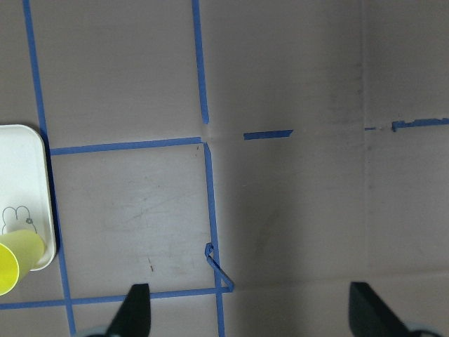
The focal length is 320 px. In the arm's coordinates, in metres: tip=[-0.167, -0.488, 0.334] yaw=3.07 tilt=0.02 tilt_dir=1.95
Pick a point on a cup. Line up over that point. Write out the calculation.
Cup: at (22, 247)
Spot straight below the gripper: (232, 180)
Offset right in the image ≈ -0.291 m
Offset up in the image ≈ -0.081 m
Image right, in the arm's axes = (cos(yaw), sin(yaw)) = (cos(3.07), sin(3.07)) = (-0.997, 0.072)
Image up, in the arm's axes = (-sin(yaw), cos(yaw)) = (-0.072, -0.997)
Move = offset right × image right + offset up × image up = -0.291 × (-0.997, 0.072) + (-0.081) × (-0.072, -0.997) = (0.296, 0.060) m
New position = tip + move = (-0.167, -0.488) + (0.296, 0.060) = (0.129, -0.428) m
Length of the move = √(0.296² + 0.060²) = 0.302 m
Lined up to begin with (within 0.02 m)? 0.302 ≥ 0.02, so no
